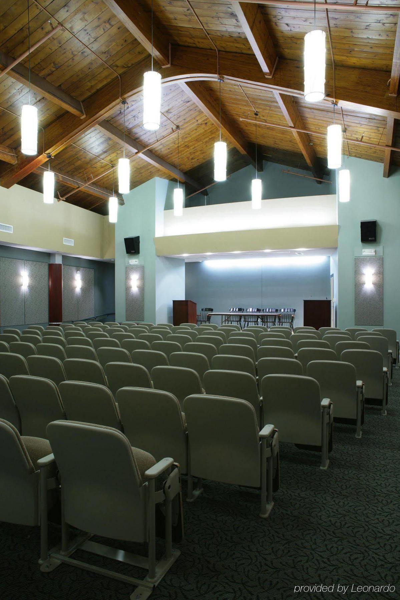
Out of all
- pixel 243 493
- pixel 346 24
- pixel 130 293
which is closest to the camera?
pixel 243 493

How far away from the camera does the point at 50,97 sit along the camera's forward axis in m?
8.16

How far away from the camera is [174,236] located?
1310cm

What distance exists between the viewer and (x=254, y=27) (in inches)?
226

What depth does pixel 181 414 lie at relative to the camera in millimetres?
2381

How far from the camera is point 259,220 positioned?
12.4 m

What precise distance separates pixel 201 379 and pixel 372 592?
2.85 m

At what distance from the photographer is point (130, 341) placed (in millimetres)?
5629

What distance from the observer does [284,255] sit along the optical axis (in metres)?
13.5

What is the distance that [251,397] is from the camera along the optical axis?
2943 mm

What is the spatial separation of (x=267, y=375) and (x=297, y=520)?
97 centimetres

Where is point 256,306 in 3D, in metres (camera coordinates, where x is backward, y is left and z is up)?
(-16.55, -2.31, -0.27)

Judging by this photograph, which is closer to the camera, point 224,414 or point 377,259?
point 224,414

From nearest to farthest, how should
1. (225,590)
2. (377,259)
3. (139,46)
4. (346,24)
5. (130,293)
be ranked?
(225,590), (346,24), (139,46), (377,259), (130,293)

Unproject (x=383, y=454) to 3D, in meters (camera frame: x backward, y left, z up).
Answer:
(-3.37, -1.53, -1.29)

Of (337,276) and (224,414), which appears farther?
(337,276)

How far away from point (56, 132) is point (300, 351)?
8.16 metres

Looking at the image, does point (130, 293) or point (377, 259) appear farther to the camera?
point (130, 293)

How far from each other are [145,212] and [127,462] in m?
12.6

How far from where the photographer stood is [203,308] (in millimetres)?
17391

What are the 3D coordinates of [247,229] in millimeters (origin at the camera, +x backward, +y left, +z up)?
(-12312, -1432, 2138)

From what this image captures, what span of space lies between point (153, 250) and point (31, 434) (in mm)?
10667

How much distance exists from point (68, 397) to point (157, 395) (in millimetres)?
645
